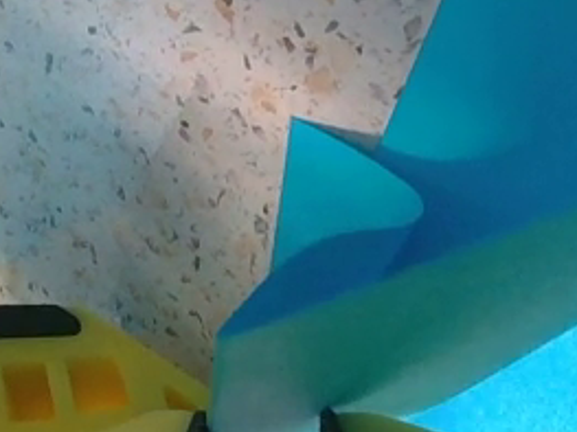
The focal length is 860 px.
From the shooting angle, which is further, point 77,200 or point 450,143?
point 77,200

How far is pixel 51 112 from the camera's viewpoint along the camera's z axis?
170mm

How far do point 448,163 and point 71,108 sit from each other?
80mm

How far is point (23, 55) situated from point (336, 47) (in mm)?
75

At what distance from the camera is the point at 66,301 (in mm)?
187

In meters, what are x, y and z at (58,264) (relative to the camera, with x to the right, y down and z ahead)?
(-0.050, 0.010, 0.185)

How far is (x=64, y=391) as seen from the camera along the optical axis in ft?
0.475

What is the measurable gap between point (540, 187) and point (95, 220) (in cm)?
9.3

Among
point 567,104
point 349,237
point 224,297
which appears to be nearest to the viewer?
point 567,104

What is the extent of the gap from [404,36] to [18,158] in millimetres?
97

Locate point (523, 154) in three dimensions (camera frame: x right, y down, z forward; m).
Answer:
(0.031, -0.008, 0.114)

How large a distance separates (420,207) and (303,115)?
0.077 feet

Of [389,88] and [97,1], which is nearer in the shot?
[389,88]

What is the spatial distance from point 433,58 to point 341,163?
0.023 metres

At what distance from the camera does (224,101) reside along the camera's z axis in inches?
5.62

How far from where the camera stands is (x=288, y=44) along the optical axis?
0.431 feet

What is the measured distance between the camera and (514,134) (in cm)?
11.3

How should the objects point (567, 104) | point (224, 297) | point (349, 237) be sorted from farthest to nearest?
1. point (224, 297)
2. point (349, 237)
3. point (567, 104)

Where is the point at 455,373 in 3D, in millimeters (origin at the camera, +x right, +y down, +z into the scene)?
(22, 20, 116)

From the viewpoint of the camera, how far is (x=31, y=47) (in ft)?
0.547

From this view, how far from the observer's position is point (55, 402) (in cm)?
14.3

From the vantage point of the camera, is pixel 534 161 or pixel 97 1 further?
pixel 97 1

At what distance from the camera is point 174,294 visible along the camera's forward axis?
166mm
